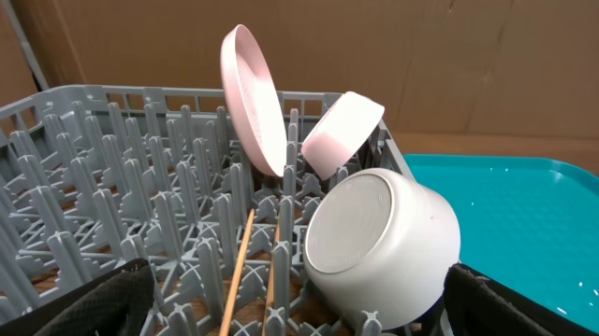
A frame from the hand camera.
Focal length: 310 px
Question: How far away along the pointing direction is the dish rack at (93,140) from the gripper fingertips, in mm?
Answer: 330 millimetres more.

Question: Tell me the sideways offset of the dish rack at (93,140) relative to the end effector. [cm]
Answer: Should be 29.2 centimetres left.

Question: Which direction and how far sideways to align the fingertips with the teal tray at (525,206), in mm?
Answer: Just about 287 millimetres right.

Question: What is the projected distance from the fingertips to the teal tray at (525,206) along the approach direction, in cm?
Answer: Something like 25.5 centimetres.

